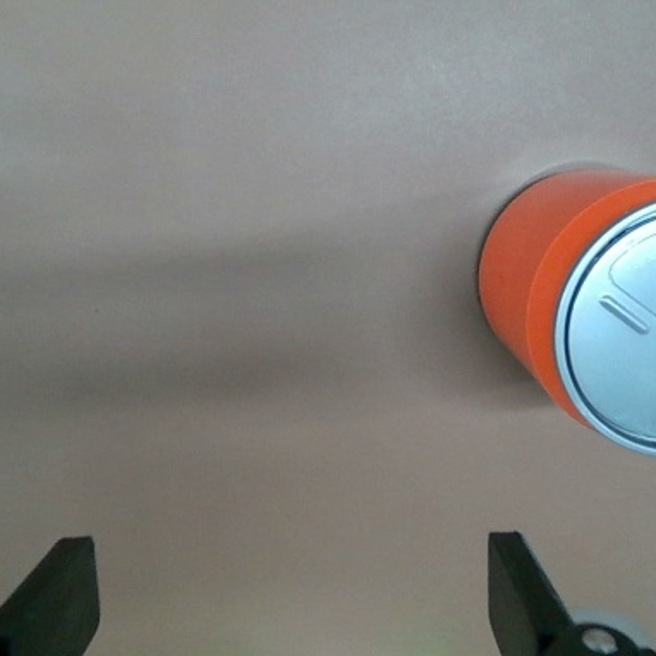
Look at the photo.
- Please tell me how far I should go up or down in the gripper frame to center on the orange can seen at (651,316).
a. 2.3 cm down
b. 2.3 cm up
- b
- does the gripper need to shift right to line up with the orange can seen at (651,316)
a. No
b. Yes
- b
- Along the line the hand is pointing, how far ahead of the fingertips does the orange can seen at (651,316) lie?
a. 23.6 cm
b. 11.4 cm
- a
